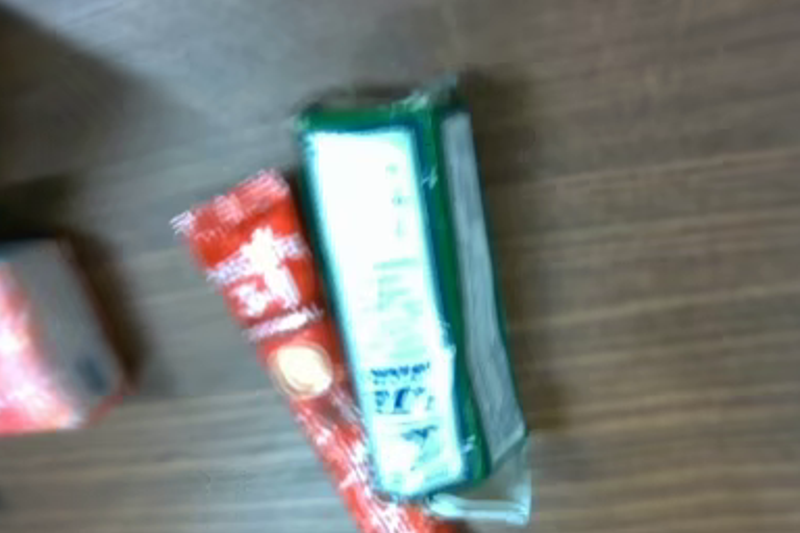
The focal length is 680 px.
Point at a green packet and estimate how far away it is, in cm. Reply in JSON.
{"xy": [384, 140], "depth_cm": 13.5}
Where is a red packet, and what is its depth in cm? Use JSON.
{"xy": [240, 232], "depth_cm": 17.4}
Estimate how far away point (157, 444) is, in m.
0.230
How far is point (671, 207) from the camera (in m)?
0.153
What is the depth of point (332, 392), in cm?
18.7
